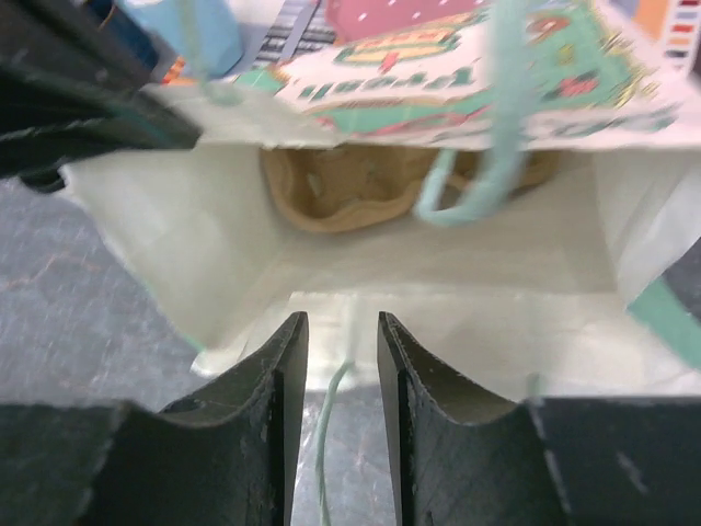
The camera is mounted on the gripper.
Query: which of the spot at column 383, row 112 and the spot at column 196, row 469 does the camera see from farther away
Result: Of the spot at column 383, row 112 and the spot at column 196, row 469, the one sitting further away is the spot at column 383, row 112.
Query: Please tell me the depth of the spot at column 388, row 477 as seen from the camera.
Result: The distance between the camera and the spot at column 388, row 477 comes out to 316 millimeters.
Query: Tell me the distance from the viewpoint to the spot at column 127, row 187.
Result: From the lens, the spot at column 127, row 187 is about 180 millimeters away.
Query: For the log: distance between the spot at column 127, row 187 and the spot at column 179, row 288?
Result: From the spot at column 127, row 187 to the spot at column 179, row 288 it is 54 millimeters.
